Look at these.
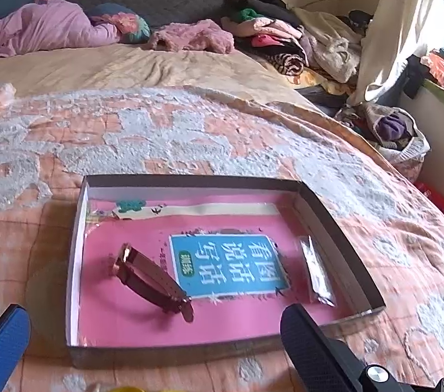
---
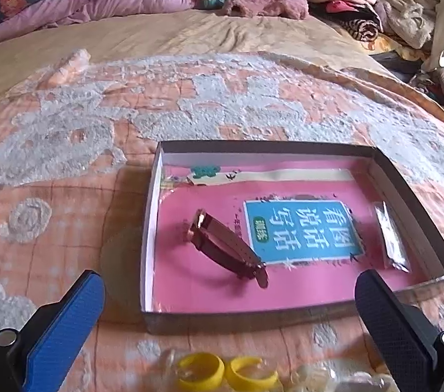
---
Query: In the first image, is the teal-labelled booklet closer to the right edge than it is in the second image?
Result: no
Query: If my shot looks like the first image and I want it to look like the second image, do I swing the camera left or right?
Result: left
